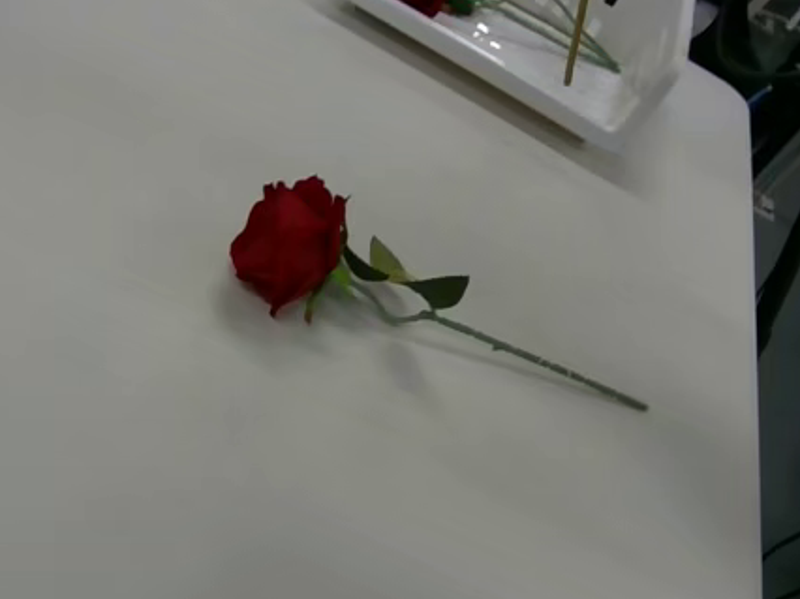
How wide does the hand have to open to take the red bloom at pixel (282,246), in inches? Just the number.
3.2
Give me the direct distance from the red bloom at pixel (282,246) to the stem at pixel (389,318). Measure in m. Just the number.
0.101
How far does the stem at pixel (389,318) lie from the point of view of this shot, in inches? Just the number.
20.7
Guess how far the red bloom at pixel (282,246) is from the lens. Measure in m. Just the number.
0.464
